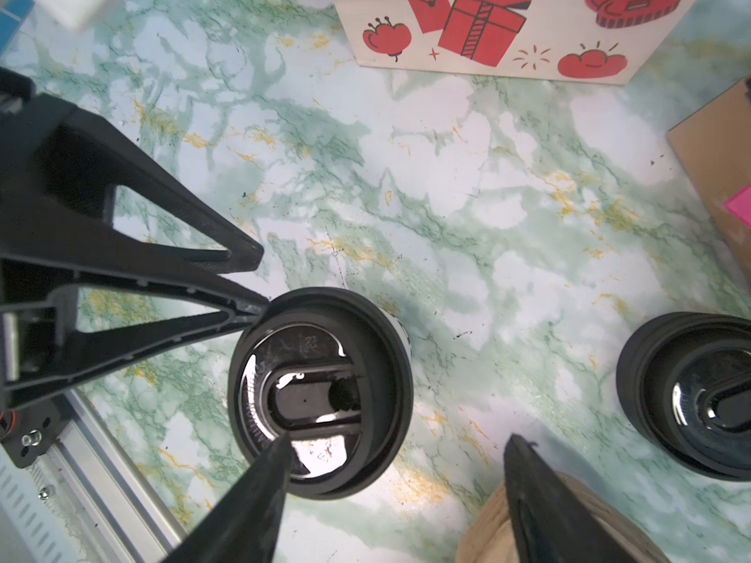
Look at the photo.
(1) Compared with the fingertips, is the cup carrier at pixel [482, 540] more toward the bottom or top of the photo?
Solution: bottom
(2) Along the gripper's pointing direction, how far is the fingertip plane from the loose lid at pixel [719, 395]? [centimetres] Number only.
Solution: 6.3
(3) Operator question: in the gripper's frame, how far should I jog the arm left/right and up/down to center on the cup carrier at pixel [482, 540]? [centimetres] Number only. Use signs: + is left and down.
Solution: (-4.8, 11.3)
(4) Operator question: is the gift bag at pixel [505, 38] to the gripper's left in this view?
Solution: no
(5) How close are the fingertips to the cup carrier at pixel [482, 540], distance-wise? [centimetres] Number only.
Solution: 12.6
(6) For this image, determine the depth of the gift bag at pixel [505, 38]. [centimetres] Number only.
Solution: 21.1
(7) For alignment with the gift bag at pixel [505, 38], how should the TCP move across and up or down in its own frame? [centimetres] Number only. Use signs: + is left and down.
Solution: (-7.6, -12.4)
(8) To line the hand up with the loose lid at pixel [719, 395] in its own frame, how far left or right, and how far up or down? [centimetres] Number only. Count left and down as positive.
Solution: (-18.0, 4.8)
